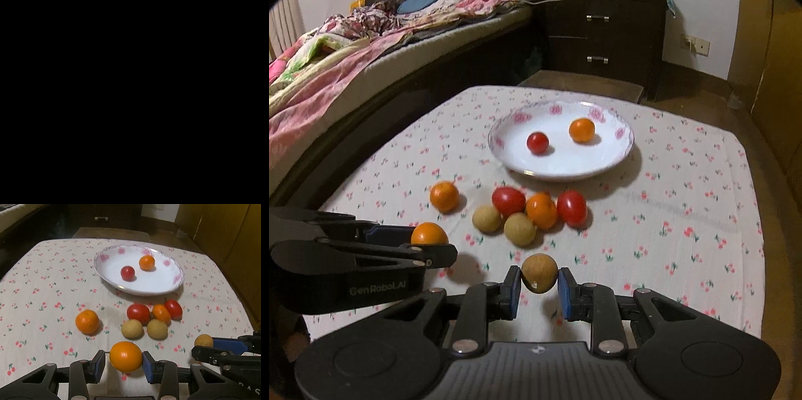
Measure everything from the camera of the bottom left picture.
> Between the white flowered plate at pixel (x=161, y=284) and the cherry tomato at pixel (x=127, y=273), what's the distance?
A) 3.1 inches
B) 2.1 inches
A)
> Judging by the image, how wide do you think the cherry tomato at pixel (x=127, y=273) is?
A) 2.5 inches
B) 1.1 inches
B)
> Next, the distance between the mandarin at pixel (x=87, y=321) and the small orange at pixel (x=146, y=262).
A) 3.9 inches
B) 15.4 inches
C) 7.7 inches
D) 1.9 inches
C)
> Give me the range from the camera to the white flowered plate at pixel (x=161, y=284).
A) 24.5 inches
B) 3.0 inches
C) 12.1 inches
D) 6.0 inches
C)
